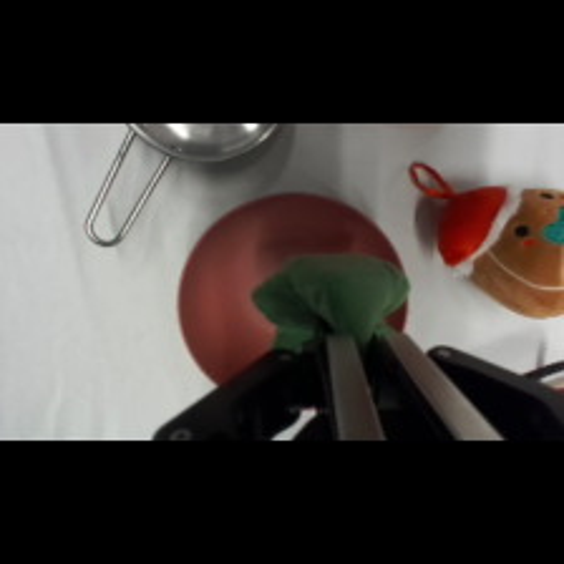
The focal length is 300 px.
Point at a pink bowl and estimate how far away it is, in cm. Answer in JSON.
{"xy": [232, 295], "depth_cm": 27.1}
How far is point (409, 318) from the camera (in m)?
0.302
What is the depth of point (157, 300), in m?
0.286
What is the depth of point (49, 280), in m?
0.277
